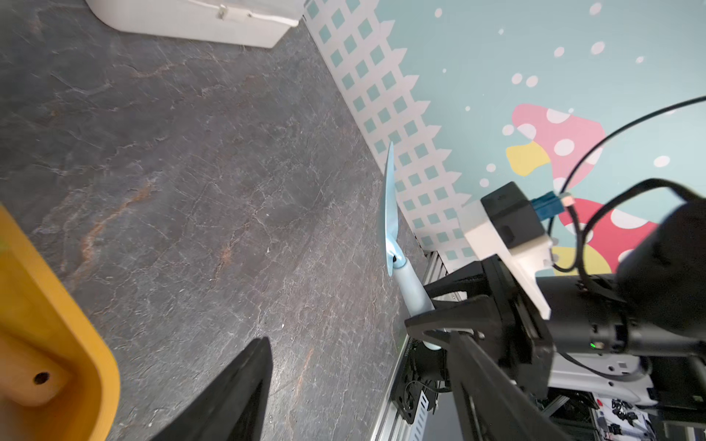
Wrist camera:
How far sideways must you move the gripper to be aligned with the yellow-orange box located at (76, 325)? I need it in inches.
Looks like 7 in left.
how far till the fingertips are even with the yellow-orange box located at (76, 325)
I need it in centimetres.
Approx. 4 cm.
